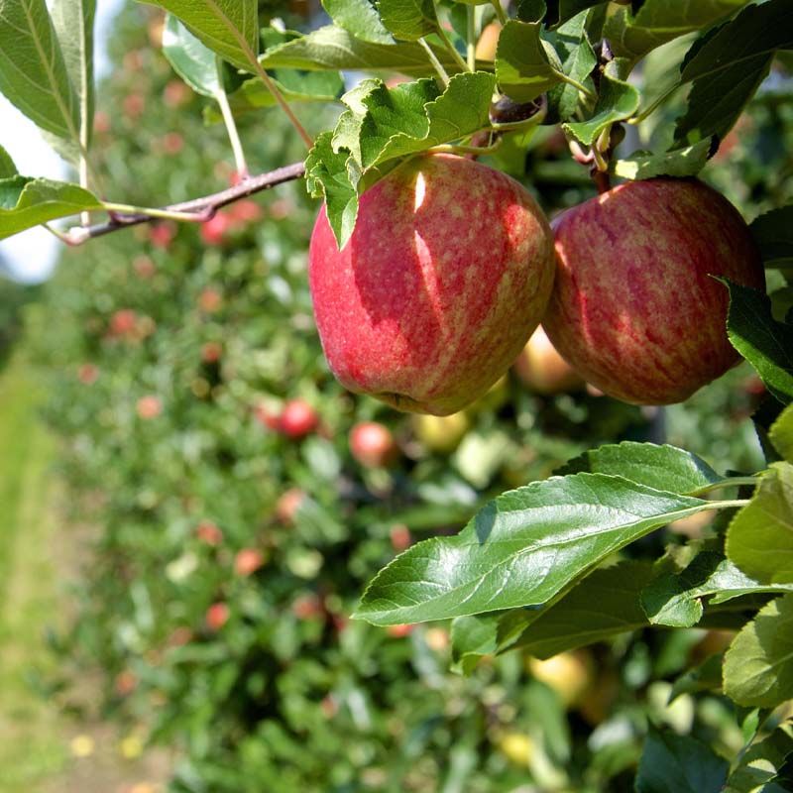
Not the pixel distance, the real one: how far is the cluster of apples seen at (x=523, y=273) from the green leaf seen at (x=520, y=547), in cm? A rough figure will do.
Straight line: 9 cm.

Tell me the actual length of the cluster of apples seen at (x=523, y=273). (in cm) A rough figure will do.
I'd say 14 cm.

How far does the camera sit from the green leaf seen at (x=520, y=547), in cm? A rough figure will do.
Somewhere near 38 cm.

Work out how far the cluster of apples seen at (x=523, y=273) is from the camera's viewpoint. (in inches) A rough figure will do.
17 in or so.

